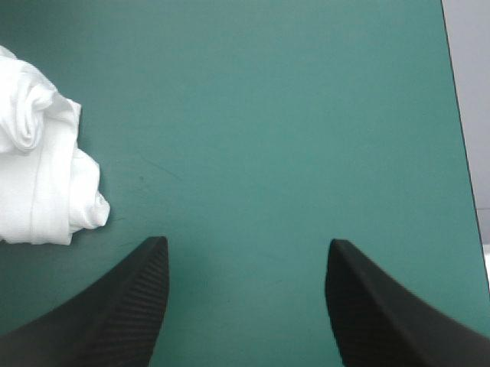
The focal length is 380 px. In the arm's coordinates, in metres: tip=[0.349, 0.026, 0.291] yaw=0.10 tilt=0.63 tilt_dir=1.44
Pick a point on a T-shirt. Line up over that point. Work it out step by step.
T-shirt: at (38, 176)
Where the gripper would land: (201, 263)
Gap right in the image ~ -0.133 m
Gap up in the image ~ 0.065 m
Image right, in the arm's axes = (cos(yaw), sin(yaw)) = (cos(0.10), sin(0.10)) = (0.995, 0.100)
Image up, in the arm's axes = (-sin(yaw), cos(yaw)) = (-0.100, 0.995)
Move = gap right * image right + gap up * image up = -0.133 * (0.995, 0.100) + 0.065 * (-0.100, 0.995) = (-0.139, 0.051) m
Target = tip + move = (0.349, 0.026) + (-0.139, 0.051) = (0.210, 0.077) m
Distance to move = sqrt((-0.139)**2 + 0.051**2) = 0.148 m
Lined up to begin with (within 0.02 m)? 0.148 >= 0.02, so no
